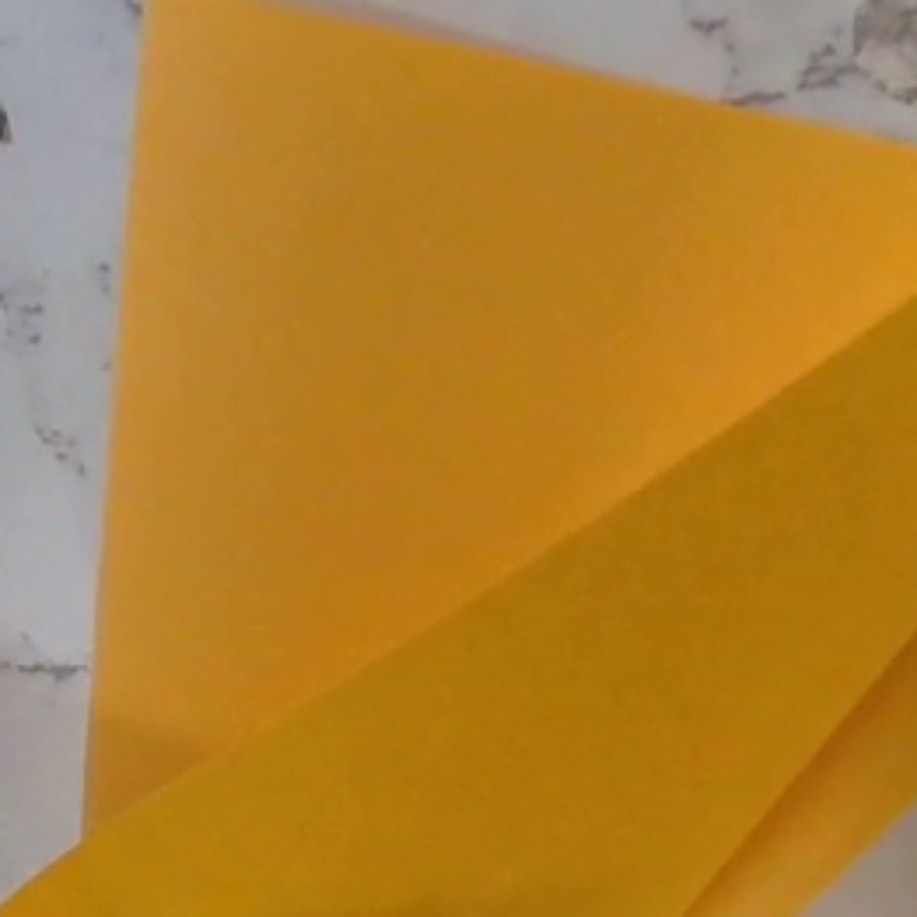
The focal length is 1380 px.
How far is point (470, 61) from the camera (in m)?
0.092
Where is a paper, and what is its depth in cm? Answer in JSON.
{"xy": [621, 467], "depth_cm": 9.0}
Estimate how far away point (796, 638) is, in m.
0.079
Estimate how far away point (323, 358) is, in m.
0.101
